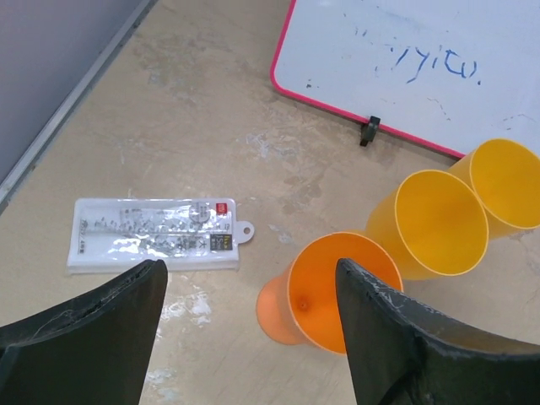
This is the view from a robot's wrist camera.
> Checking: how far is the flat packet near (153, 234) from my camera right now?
39.4 centimeters
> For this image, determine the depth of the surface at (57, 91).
45.3 centimeters
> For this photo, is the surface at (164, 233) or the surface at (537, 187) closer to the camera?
the surface at (537, 187)
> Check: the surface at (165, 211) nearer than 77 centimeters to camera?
yes
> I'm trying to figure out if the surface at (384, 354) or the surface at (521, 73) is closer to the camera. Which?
the surface at (384, 354)
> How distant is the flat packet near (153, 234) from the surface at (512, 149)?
36.1 centimeters
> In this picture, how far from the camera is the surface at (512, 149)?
32.4 centimeters
